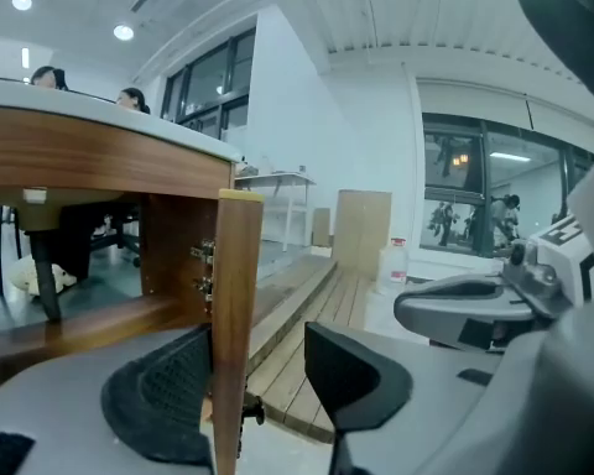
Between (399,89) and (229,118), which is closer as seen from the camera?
(399,89)

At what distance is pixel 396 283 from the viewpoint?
1.647m

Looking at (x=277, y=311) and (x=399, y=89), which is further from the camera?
(x=399, y=89)

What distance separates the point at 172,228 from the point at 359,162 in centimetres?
220.3

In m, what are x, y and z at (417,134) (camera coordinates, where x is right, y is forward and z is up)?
(1.408, 1.832, 1.128)

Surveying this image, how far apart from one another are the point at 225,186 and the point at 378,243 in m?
2.085

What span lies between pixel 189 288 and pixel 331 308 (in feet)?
3.292

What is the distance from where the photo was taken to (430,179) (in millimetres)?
2014

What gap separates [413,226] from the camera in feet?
6.489

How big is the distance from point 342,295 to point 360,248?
0.915m

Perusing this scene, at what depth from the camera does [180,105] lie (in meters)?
3.494

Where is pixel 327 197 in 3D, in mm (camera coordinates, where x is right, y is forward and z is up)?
(378, 2285, 489)

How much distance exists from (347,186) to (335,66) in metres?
1.684

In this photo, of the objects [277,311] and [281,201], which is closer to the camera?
[277,311]

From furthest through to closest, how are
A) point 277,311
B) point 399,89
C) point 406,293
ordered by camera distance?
point 399,89 > point 277,311 > point 406,293

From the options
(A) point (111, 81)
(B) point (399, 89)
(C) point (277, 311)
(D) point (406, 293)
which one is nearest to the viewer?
(D) point (406, 293)

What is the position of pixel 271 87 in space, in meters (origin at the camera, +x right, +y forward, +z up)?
(-0.293, 2.344, 2.287)

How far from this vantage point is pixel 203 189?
0.257 metres

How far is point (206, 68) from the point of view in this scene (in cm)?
321.1

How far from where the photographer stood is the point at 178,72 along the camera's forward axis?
349.5 cm

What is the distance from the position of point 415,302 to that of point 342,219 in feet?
7.087

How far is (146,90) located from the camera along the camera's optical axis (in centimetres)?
358.6

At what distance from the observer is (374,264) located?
2131 mm
